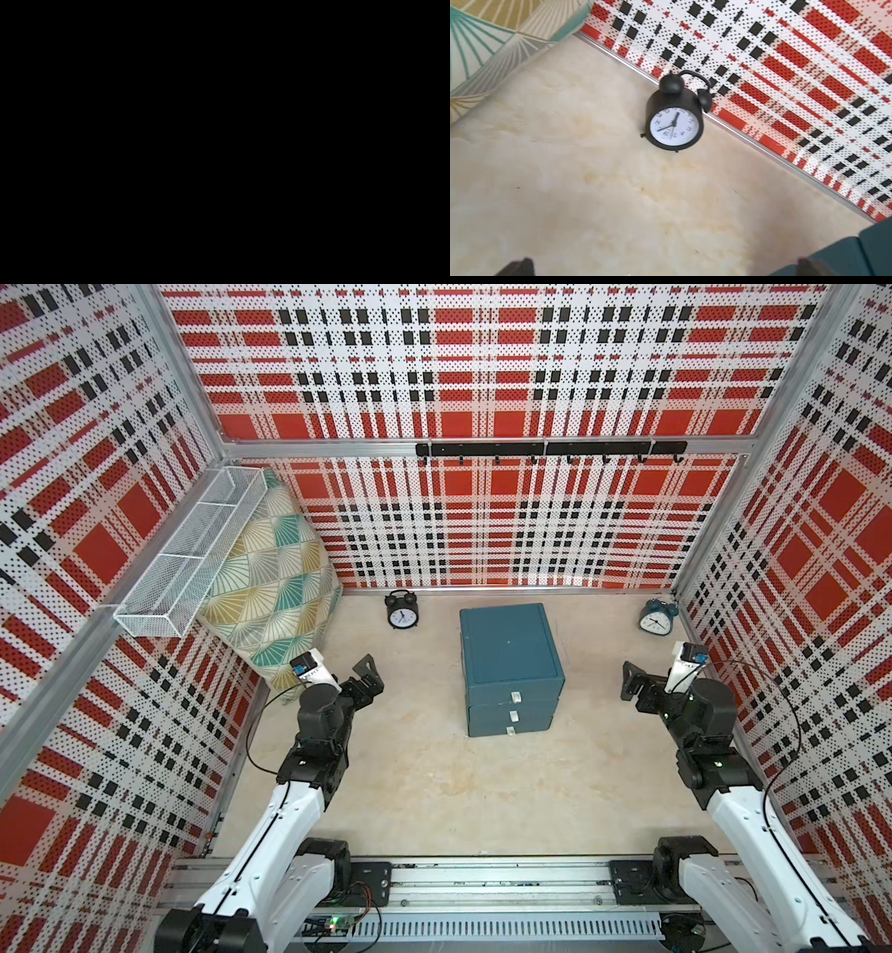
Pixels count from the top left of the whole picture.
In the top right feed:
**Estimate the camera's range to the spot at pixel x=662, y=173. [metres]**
That's 0.414 m.

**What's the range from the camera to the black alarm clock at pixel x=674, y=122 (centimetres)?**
I'd estimate 41.4 cm.

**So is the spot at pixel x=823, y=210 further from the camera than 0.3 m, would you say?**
yep

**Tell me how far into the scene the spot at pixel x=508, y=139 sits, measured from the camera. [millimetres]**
314 mm or so.

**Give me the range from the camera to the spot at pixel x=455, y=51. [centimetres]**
About 20.5 cm.

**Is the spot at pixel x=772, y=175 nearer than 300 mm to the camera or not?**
nope

